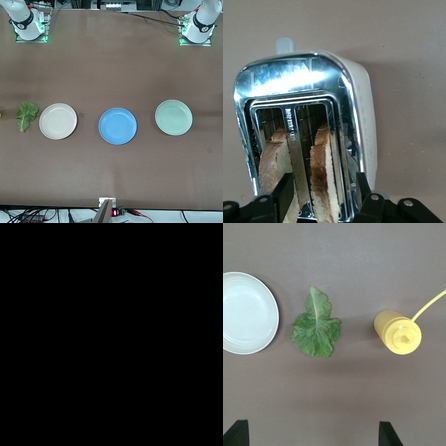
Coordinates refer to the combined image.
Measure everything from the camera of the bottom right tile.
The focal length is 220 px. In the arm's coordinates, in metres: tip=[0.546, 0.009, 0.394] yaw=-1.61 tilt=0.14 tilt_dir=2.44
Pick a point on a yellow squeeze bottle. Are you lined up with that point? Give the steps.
Yellow squeeze bottle: at (398, 331)
Where the gripper would land: (339, 334)
Offset right in the picture ≈ 0.106 m
Offset up in the picture ≈ 0.035 m
Picture right, in the arm's axes = (cos(yaw), sin(yaw)) = (cos(-1.61), sin(-1.61)) = (-0.039, -0.999)
Picture up, in the arm's axes = (-sin(yaw), cos(yaw)) = (0.999, -0.039)
Move = offset right × picture right + offset up × picture up = 0.106 × (-0.039, -0.999) + 0.035 × (0.999, -0.039) = (0.031, -0.107) m
Target = tip + move = (0.546, 0.009) + (0.031, -0.107) = (0.577, -0.098) m
Length of the move = √(0.031² + (-0.107)²) = 0.111 m
Lined up (within 0.02 m)? 0.111 ≥ 0.02, so no
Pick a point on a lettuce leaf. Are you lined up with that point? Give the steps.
Lettuce leaf: at (316, 324)
Where the gripper would land: (339, 334)
Offset right in the picture ≈ -0.053 m
Offset up in the picture ≈ 0.024 m
Picture right, in the arm's axes = (cos(yaw), sin(yaw)) = (cos(-1.61), sin(-1.61)) = (-0.039, -0.999)
Picture up, in the arm's axes = (-sin(yaw), cos(yaw)) = (0.999, -0.039)
Move = offset right × picture right + offset up × picture up = -0.053 × (-0.039, -0.999) + 0.024 × (0.999, -0.039) = (0.026, 0.052) m
Target = tip + move = (0.546, 0.009) + (0.026, 0.052) = (0.572, 0.061) m
Length of the move = √(0.026² + 0.052²) = 0.058 m
Lined up (within 0.02 m)? 0.058 ≥ 0.02, so no
